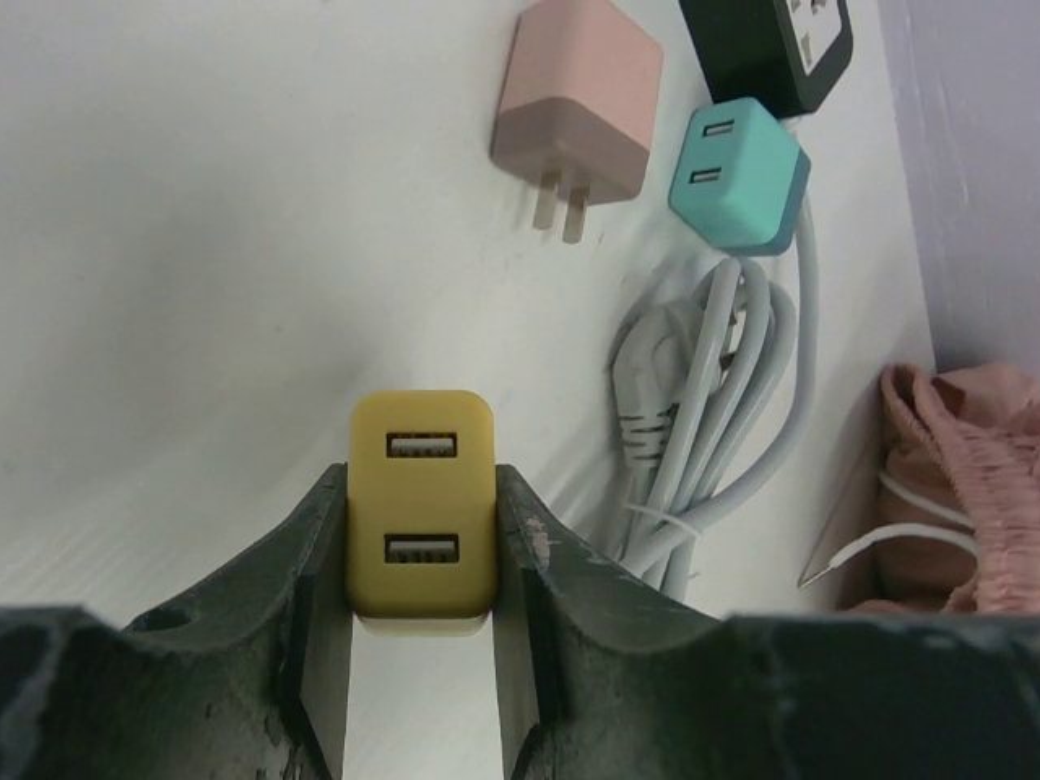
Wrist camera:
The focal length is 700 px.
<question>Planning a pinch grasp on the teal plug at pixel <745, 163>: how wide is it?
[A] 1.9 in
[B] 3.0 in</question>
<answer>[A] 1.9 in</answer>
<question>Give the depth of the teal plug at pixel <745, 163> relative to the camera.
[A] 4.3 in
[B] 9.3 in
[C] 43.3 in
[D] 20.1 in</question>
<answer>[B] 9.3 in</answer>
